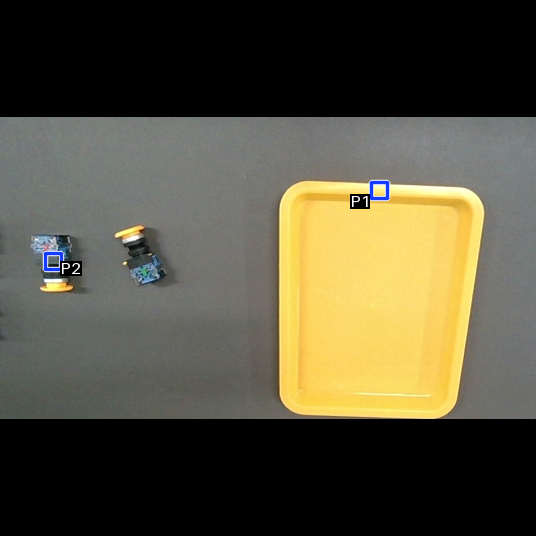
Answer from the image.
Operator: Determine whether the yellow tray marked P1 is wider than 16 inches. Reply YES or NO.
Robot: NO
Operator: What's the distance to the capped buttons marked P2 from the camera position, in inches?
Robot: The camera is 21.1 inches from the capped buttons marked P2.
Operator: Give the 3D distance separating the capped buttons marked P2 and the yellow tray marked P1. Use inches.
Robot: Somewhere around 17.9 inches.
